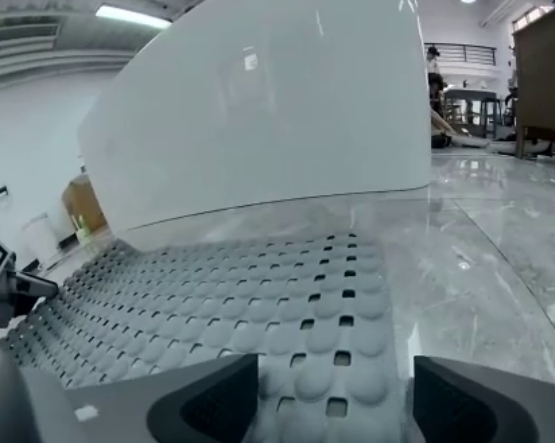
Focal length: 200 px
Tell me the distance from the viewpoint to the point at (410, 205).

Estimated at 29 cm.

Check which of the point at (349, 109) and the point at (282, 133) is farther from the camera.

The point at (282, 133) lies farther out.

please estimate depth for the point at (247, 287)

Looks like 15 cm.

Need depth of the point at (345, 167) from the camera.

The depth is 40 cm.

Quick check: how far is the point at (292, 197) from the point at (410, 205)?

About 26 cm apart.

